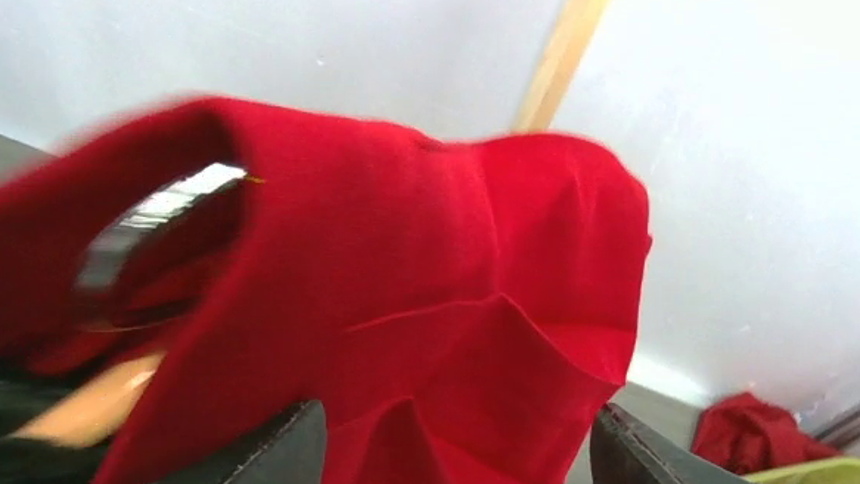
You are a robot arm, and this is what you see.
Operator: Lateral shift needed to align the end effector with the dark red cloth at [415, 276]?
Robot: Left by 0.009 m
Operator: gripper pushed 0.01 m where it points... still short of the dark red cloth at [415, 276]? True or false?
Robot: True
